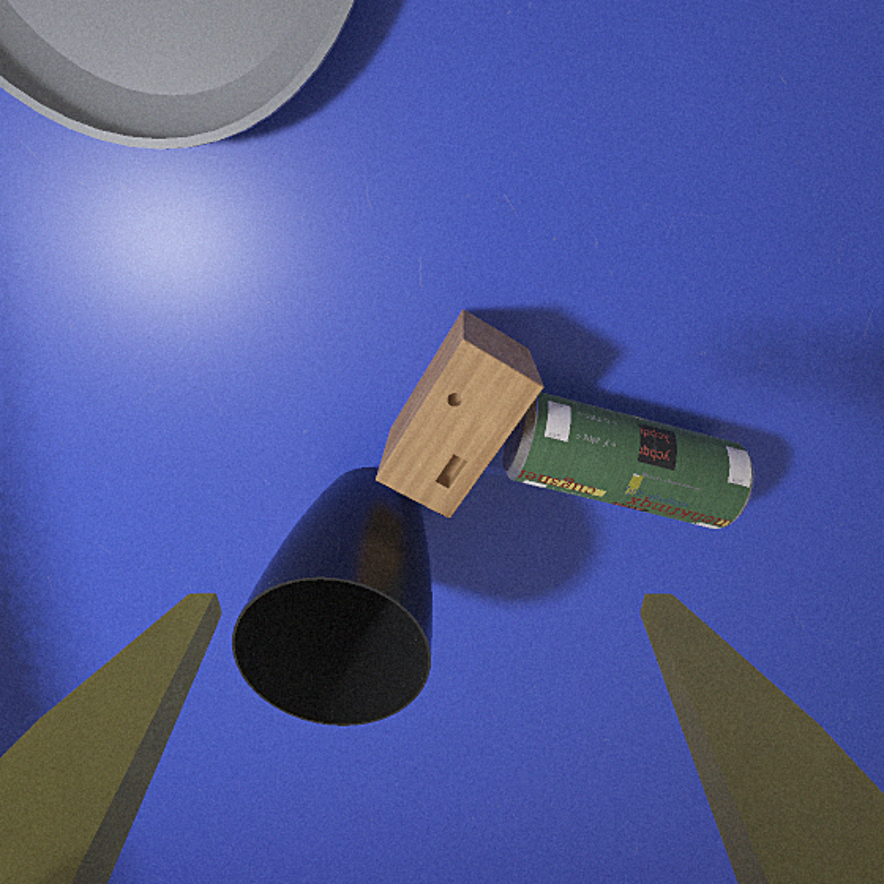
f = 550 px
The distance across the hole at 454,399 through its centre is 0.7 cm.
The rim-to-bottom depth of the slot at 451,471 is 0.8 cm.
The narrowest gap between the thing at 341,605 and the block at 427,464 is 1.6 cm.
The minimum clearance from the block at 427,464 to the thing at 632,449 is 0.9 cm.
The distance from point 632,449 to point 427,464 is 11.2 cm.
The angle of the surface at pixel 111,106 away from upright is 58°.
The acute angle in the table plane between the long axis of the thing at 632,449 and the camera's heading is 80°.
